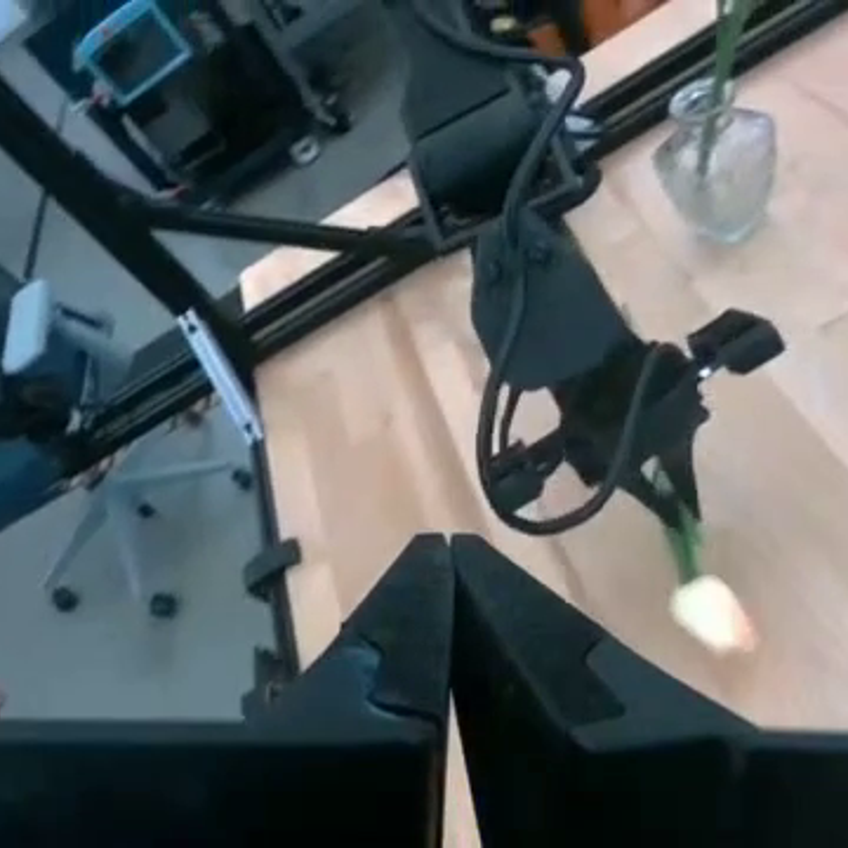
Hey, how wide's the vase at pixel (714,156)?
That'd be about 9.0 cm.

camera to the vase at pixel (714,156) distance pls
The camera is 57.9 cm from the vase at pixel (714,156).

